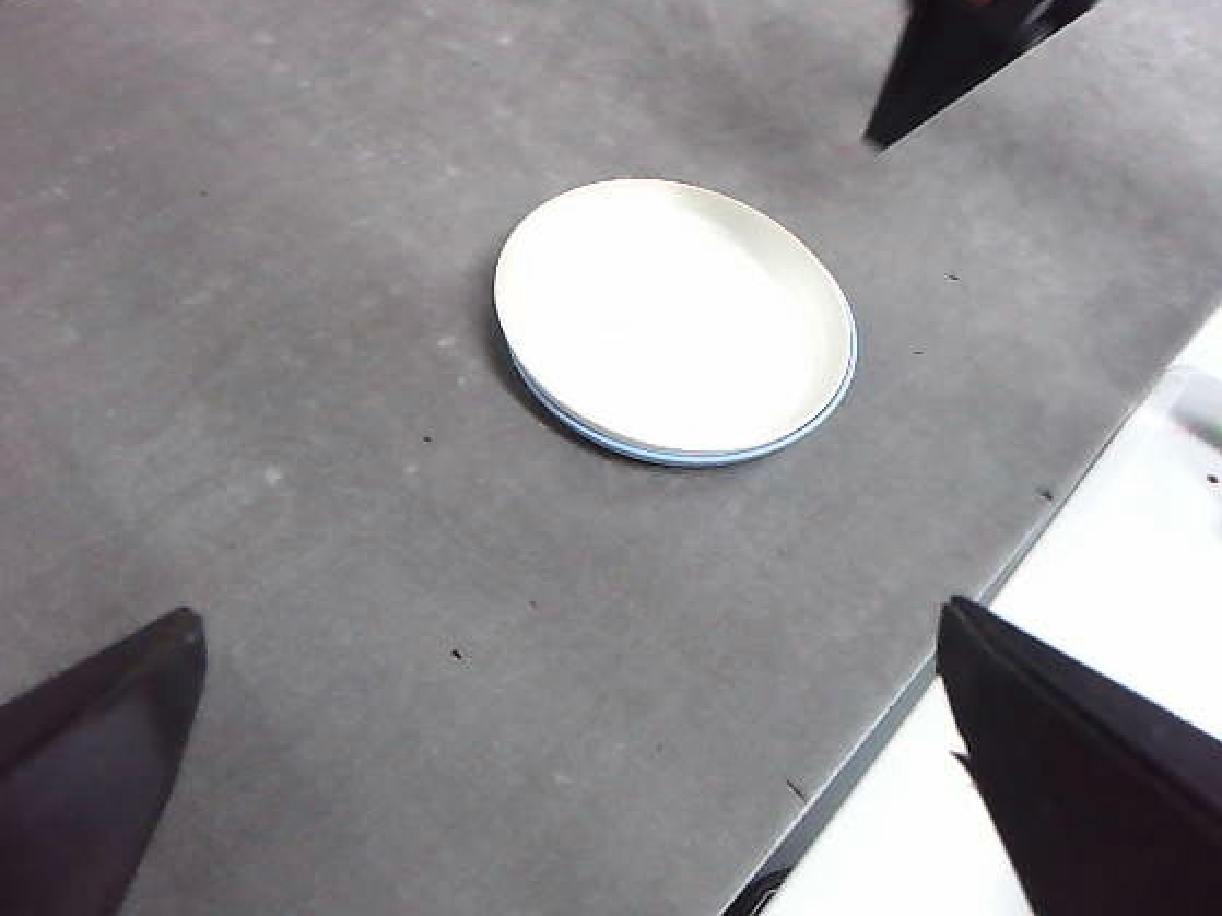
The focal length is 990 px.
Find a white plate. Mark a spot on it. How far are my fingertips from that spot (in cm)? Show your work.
Where the fingertips would meet: pixel (584, 630), depth ~ 12.3 cm
White plate: pixel (676, 313), depth ~ 57.8 cm
Ahead = object depth - fingertip depth = 57.8 - 12.3 = 45.5 cm
Right of the fingertips ~ 5.7 cm
Down from the fingertips ~ -7.6 cm
Straight-line distance = sqrt(ahead**2 + right**2 + down**2) = sqrt(45.5**2 + 5.7**2 + (-7.6)**2) = 46.5 cm
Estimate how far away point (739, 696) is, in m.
0.45
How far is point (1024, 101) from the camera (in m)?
0.75
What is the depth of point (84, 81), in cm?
68.8
